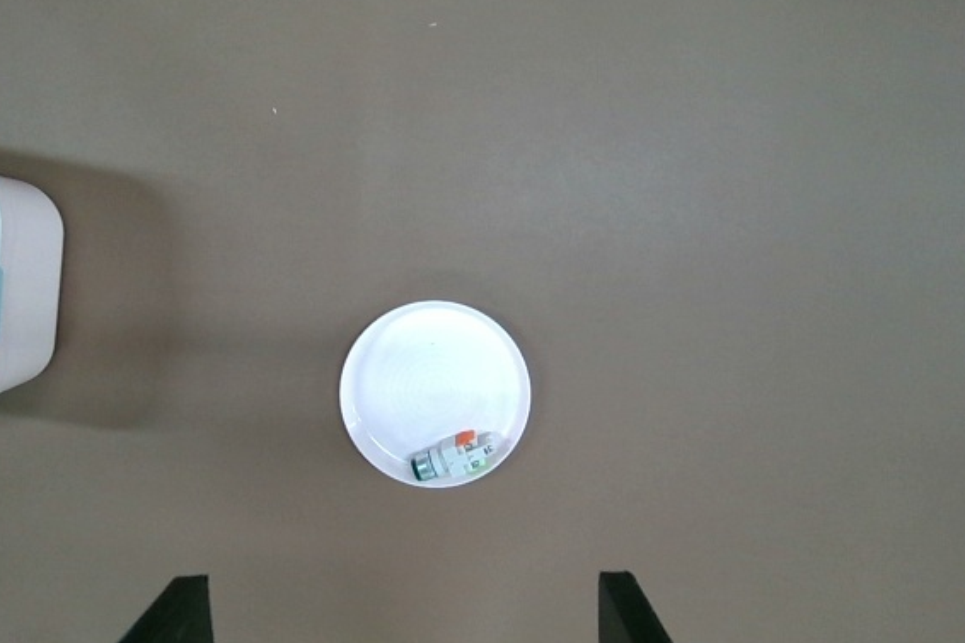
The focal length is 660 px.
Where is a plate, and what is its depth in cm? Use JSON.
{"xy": [435, 372], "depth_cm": 65.1}
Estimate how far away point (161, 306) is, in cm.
65.1
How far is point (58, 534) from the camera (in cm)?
68.8
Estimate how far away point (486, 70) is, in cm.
61.2
